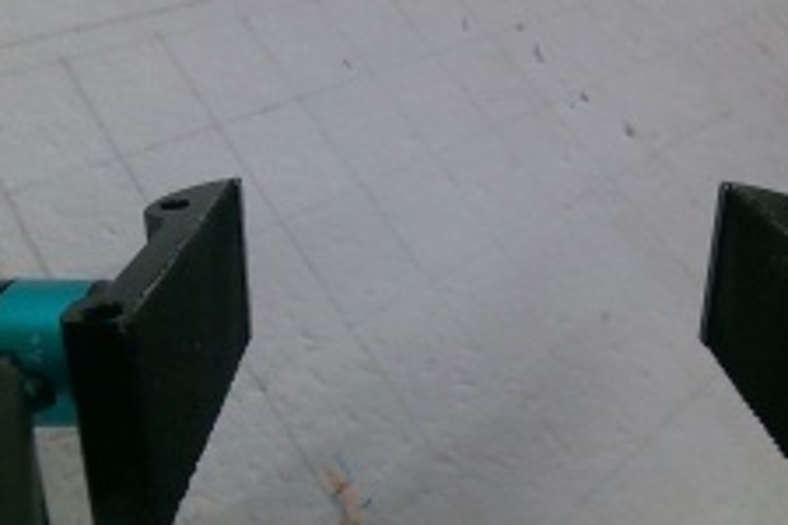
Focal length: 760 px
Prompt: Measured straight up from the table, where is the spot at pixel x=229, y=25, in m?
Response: It's 0.000 m up.

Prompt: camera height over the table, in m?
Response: The camera is at 0.121 m.

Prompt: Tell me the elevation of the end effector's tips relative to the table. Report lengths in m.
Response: The drop is 0.033 m.

